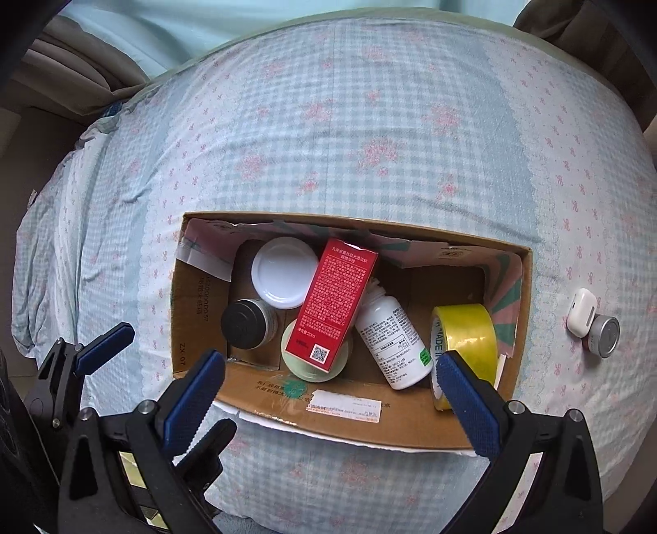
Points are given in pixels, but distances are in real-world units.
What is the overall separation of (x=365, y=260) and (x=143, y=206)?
433 millimetres

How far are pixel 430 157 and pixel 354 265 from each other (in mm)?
172

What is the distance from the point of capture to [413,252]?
19.8cm

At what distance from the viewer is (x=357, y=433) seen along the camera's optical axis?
6.75 inches

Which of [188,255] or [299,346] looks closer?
[299,346]

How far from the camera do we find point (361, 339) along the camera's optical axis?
0.253m

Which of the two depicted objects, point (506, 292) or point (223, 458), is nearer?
point (506, 292)

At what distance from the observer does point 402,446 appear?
0.506 ft

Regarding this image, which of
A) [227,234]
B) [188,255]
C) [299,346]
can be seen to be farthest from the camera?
[227,234]

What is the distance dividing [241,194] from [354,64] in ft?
0.858

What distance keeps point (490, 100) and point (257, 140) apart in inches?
13.28

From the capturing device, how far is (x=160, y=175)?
1.162 feet

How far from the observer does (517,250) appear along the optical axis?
0.146m

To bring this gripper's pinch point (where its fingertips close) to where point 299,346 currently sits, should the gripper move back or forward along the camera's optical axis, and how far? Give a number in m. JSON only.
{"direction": "forward", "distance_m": 0.068}

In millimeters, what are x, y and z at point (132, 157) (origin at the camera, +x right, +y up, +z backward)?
(-449, 281, -391)

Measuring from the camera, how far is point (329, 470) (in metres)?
0.260

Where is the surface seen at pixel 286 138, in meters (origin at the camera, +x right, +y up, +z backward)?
(-0.056, 0.188, -0.292)

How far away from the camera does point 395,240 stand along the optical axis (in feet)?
0.587

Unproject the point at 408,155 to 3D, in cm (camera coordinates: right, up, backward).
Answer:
(9.2, 14.3, -25.5)

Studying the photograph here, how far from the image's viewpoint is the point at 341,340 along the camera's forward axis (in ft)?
0.625

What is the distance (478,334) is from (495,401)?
110 mm

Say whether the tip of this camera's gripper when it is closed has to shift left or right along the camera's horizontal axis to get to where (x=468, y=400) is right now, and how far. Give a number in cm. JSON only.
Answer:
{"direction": "right", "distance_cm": 5.2}

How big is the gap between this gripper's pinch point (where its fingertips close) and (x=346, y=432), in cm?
9.5

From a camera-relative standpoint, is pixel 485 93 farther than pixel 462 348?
Yes

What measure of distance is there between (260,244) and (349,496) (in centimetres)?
35.7

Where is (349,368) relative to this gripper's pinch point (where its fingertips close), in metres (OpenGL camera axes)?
(0.021, -0.056, -0.124)

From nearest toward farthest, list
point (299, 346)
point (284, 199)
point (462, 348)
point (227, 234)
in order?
point (462, 348) → point (299, 346) → point (227, 234) → point (284, 199)
